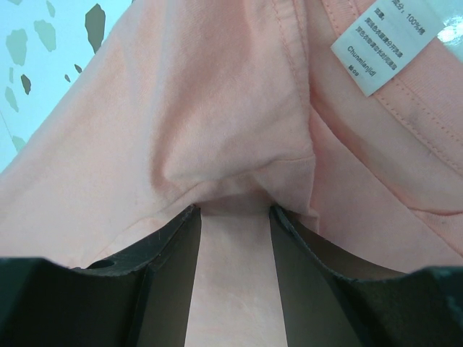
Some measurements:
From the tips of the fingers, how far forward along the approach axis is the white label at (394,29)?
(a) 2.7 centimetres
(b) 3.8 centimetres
a
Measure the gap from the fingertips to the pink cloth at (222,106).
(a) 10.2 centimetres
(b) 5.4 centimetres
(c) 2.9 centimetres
b
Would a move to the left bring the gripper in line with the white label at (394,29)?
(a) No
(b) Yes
a
